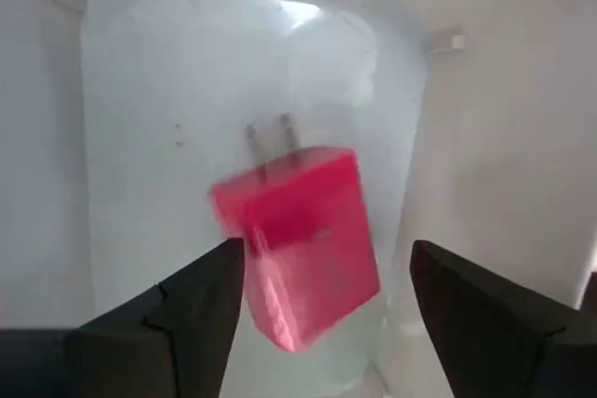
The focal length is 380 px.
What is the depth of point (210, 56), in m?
0.132
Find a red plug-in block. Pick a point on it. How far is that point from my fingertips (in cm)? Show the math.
Where the fingertips would meet: pixel (330, 255), depth ≈ 10.9 cm
Red plug-in block: pixel (299, 246), depth ≈ 11.8 cm
Ahead = object depth - fingertip depth = 11.8 - 10.9 = 0.9 cm
Right of the fingertips ≈ -0.9 cm
Down from the fingertips ≈ -0.1 cm
Distance = √(ahead² + right² + down²) = √(0.9² + (-0.9)² + (-0.1)²) = 1.3 cm
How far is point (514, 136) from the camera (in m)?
0.100
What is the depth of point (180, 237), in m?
0.150
